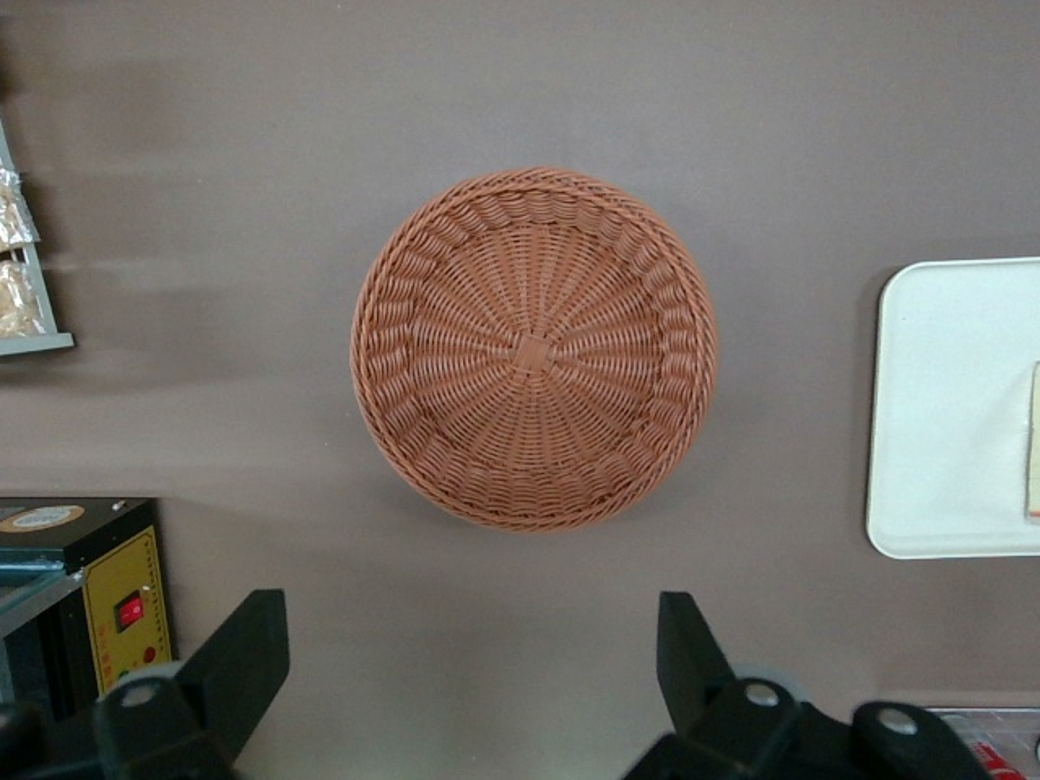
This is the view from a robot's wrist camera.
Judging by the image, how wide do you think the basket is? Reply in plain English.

That'd be about 29.0 cm.

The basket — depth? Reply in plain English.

Roughly 54.2 cm from the viewpoint.

